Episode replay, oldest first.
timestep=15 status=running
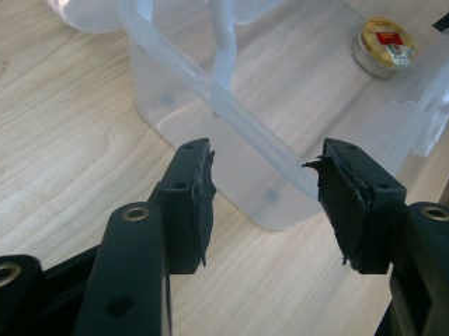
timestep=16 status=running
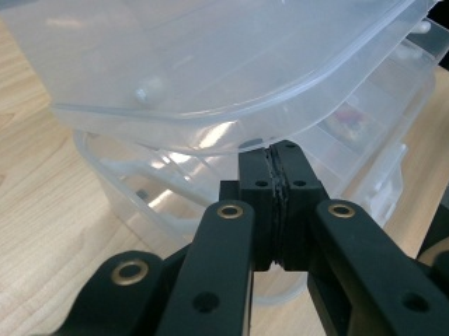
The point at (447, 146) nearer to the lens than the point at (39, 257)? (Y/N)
N
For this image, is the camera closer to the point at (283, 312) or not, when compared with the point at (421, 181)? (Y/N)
Y
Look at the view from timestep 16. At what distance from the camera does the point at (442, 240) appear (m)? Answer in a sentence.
I'd estimate 0.391 m.
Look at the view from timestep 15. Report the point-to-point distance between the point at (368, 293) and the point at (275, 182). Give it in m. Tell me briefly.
Roughly 0.116 m in a straight line.
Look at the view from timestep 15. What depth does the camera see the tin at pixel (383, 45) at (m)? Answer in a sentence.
It's roughly 0.321 m from the lens.
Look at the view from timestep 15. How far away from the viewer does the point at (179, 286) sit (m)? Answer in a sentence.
It's 0.211 m away.
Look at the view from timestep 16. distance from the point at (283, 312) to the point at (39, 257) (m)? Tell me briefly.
Somewhere around 0.209 m.
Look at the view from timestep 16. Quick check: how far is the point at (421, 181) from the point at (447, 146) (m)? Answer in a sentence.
They're about 0.088 m apart.
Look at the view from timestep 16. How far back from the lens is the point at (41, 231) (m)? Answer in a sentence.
The camera is 0.274 m from the point at (41, 231).
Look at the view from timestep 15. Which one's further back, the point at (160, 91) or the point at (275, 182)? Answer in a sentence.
It would be the point at (275, 182).
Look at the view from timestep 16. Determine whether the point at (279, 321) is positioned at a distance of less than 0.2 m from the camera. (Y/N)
N
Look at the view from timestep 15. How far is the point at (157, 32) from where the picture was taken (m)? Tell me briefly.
Around 0.165 m.
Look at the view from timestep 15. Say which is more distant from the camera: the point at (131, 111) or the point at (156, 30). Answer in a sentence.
The point at (131, 111) is deeper.
